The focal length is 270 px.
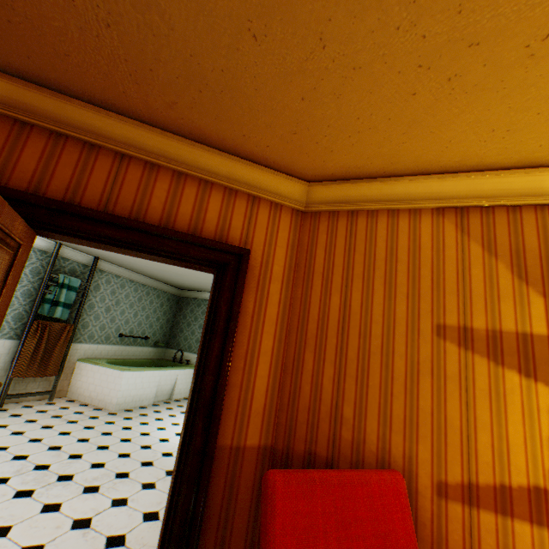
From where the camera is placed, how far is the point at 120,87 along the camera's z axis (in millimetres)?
1751

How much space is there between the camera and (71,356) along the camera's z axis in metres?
6.27

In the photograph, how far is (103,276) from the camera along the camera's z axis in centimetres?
690

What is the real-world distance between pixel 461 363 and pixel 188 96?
2.47m

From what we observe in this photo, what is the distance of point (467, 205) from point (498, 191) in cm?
21

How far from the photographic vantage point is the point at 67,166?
74.7 inches

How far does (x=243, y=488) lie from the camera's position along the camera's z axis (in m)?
1.90

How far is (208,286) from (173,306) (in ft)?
6.79

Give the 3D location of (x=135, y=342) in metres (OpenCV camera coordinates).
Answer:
(-4.03, 1.97, 7.93)

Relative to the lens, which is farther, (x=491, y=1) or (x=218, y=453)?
(x=218, y=453)

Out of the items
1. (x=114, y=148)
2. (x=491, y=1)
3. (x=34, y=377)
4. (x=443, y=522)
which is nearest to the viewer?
(x=491, y=1)

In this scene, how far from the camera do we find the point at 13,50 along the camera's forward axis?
1.61 m

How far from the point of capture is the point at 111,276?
7.10 m

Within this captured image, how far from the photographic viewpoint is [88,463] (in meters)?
3.48

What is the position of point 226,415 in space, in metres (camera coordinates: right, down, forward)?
(-0.34, 1.00, 1.95)

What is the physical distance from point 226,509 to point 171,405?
5701 mm

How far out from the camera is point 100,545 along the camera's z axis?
7.34 ft

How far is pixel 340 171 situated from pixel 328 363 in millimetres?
1520

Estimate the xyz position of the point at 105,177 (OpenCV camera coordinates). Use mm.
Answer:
(-1216, -699, 1970)

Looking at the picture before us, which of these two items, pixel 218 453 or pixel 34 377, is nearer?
pixel 218 453

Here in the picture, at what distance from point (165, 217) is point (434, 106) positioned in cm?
187

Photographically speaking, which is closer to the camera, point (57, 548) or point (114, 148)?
point (114, 148)

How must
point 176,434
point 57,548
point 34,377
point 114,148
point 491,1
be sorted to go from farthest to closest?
point 34,377
point 176,434
point 57,548
point 114,148
point 491,1
